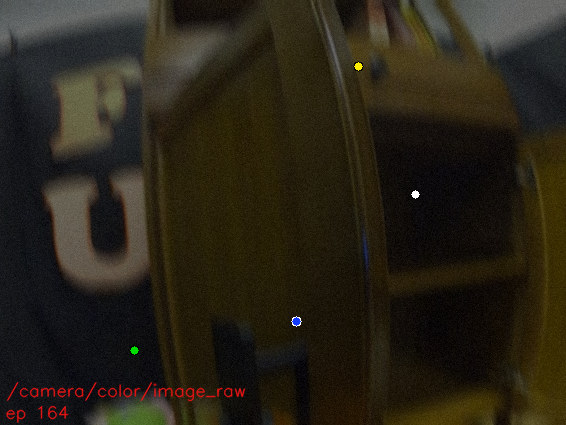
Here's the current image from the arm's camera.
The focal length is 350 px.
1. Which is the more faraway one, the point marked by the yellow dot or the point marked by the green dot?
The point marked by the green dot.
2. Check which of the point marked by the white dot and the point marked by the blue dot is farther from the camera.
The point marked by the white dot.
